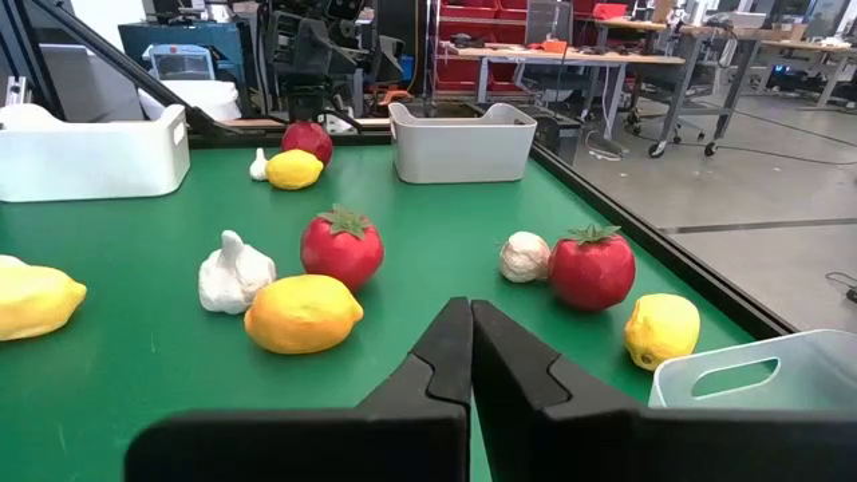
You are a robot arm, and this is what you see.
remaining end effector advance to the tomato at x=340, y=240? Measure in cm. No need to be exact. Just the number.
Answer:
22
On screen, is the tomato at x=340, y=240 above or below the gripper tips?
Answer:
above
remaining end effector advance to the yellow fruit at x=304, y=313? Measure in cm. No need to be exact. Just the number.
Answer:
16
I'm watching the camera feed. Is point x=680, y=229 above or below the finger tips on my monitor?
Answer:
above
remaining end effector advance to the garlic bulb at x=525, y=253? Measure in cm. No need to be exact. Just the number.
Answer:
26
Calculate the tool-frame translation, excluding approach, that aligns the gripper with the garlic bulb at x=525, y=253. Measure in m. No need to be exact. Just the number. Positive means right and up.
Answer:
0.07, -0.09
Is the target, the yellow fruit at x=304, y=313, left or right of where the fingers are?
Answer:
left
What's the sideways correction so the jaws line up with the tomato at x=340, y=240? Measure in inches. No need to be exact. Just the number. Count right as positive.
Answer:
-3
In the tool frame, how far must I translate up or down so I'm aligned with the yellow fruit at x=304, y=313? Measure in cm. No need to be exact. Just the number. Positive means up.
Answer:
-9
